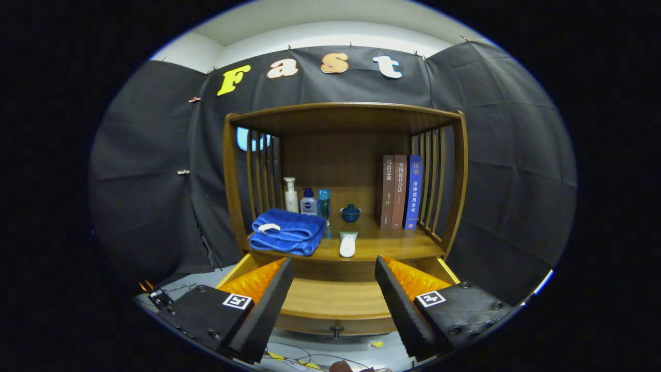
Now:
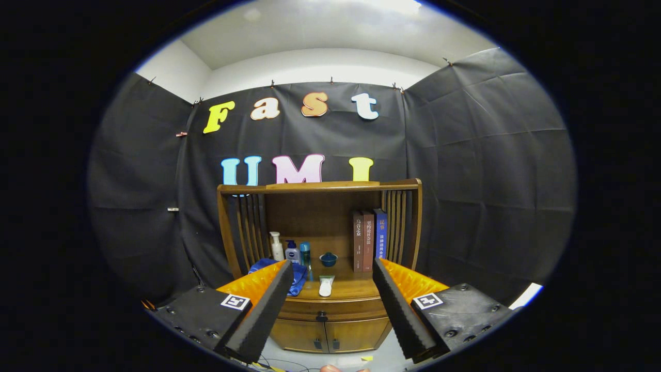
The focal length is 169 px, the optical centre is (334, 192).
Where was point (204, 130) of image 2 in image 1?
[218, 92]
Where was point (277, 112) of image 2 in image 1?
[295, 70]
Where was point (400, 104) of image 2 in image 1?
[423, 68]
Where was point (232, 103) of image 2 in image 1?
[248, 67]
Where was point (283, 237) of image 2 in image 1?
[299, 185]
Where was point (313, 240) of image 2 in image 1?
[334, 190]
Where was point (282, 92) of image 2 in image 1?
[299, 54]
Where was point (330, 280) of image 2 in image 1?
[353, 236]
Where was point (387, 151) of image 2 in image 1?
hidden
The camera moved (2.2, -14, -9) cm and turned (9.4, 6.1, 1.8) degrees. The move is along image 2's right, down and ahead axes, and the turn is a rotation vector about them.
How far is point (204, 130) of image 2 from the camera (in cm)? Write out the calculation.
Match in image 1: (218, 92)
Lens distortion: too large to triangulate
Depth ≈ 96.0 cm
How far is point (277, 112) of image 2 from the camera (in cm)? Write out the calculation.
Match in image 1: (295, 70)
Lens distortion: too large to triangulate
Depth ≈ 103.9 cm
